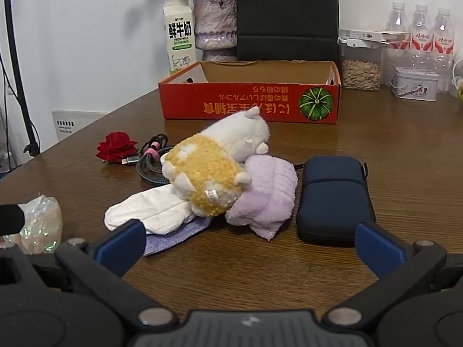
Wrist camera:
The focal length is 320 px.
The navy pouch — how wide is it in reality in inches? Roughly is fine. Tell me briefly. I'd say 3 inches.
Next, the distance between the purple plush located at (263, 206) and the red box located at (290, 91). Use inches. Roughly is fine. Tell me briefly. Just about 12 inches.
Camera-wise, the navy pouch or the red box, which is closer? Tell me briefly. The navy pouch is closest.
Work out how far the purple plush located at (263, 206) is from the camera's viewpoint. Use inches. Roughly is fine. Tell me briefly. Maybe 11 inches.
